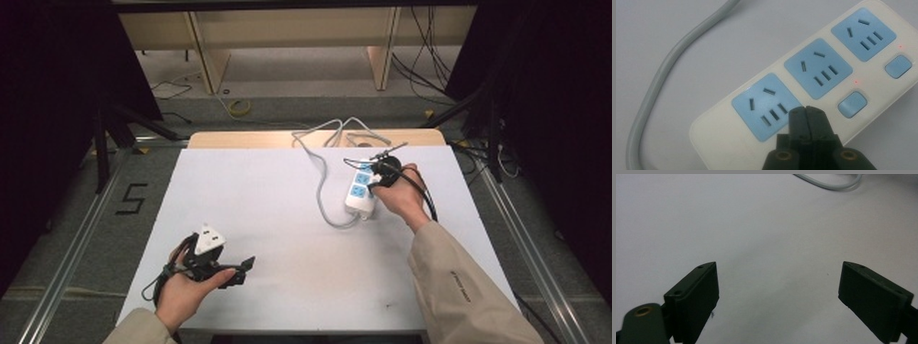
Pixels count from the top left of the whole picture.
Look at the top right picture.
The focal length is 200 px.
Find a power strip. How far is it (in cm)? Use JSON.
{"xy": [813, 85], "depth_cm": 12.7}
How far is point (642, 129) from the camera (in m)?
0.150
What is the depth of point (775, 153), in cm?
7.3
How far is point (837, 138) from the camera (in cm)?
8.0
